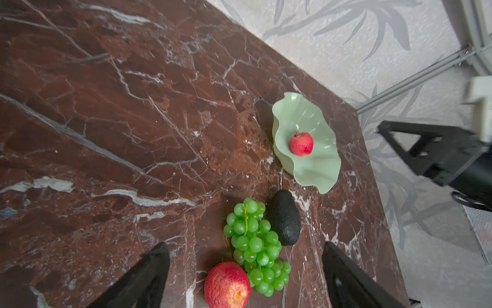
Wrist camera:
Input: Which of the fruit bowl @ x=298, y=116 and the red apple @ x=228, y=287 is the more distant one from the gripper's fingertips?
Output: The fruit bowl.
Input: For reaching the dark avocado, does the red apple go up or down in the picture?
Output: Up.
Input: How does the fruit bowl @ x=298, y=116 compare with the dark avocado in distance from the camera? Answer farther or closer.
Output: Farther.
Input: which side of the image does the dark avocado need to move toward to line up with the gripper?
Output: Left.
